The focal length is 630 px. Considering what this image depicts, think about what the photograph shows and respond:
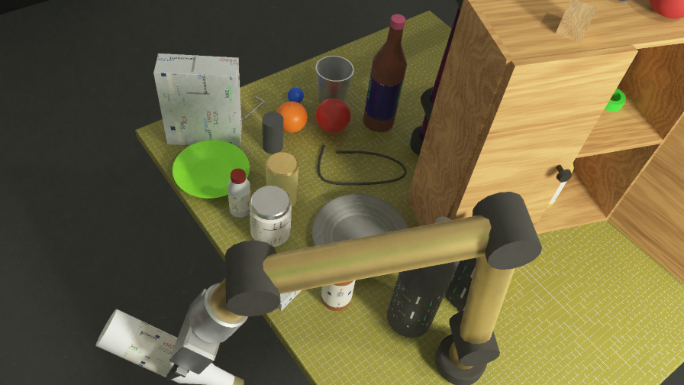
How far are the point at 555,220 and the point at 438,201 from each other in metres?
0.32

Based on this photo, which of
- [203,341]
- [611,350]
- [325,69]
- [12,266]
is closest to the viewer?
[203,341]

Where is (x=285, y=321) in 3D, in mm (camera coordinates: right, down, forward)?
(-106, 244, 1181)

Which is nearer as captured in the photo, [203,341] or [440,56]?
[203,341]

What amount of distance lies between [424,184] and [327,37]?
1.79 m

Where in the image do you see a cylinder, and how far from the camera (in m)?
(272, 132), 1.377 m

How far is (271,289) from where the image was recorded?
79.1 cm

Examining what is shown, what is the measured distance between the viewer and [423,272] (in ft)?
3.30

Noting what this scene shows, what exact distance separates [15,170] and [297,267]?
73.88 inches

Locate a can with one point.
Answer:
[283,173]

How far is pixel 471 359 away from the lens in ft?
3.45

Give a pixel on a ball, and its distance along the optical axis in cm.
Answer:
(295, 95), 150.9 cm

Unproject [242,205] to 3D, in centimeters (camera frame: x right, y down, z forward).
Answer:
(-20.5, 2.7, 128.9)

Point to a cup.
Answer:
(336,72)

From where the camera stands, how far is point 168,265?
2101 mm

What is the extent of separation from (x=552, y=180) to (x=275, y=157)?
0.54 metres

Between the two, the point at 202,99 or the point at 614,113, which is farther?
the point at 202,99

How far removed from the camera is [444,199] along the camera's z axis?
119.2cm

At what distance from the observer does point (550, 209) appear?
1.39 meters

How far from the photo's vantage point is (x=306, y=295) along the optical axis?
1.22 metres

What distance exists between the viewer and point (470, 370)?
1.12 metres
